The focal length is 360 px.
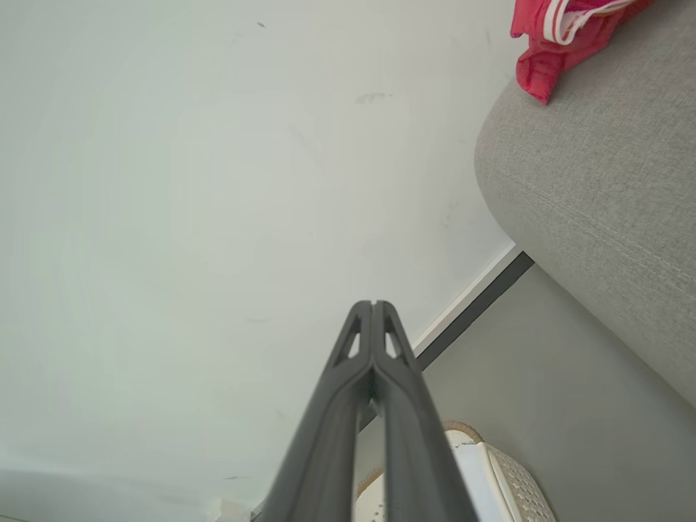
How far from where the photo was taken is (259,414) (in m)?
0.793

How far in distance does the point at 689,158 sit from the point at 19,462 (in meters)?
1.256

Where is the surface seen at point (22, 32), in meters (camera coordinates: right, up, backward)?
(-0.402, 0.283, -0.456)

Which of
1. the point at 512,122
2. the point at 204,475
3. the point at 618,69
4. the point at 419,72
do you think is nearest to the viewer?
the point at 618,69

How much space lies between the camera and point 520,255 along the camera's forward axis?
65.5cm

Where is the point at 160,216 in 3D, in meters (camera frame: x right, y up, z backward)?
(-0.293, 0.069, -0.576)

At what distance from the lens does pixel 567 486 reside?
0.424 m

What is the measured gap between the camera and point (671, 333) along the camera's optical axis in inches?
6.95

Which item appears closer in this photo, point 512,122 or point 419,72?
point 512,122

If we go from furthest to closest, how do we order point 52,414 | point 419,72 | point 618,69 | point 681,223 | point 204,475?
1. point 204,475
2. point 52,414
3. point 419,72
4. point 618,69
5. point 681,223

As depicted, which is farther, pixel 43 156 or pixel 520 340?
pixel 520 340

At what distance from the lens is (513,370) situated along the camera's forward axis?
0.593m

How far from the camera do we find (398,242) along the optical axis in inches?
24.81

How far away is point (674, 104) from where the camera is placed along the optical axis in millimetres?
187

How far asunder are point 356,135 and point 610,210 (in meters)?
0.398

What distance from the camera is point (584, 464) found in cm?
42.0

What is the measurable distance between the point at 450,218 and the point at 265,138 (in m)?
0.327

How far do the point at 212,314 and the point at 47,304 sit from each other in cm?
27.3

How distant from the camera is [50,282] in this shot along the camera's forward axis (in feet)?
2.001

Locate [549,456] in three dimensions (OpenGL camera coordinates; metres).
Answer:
(0.293, -0.285, -0.465)

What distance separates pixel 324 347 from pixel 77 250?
1.471 feet

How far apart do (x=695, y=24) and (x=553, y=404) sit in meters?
0.490
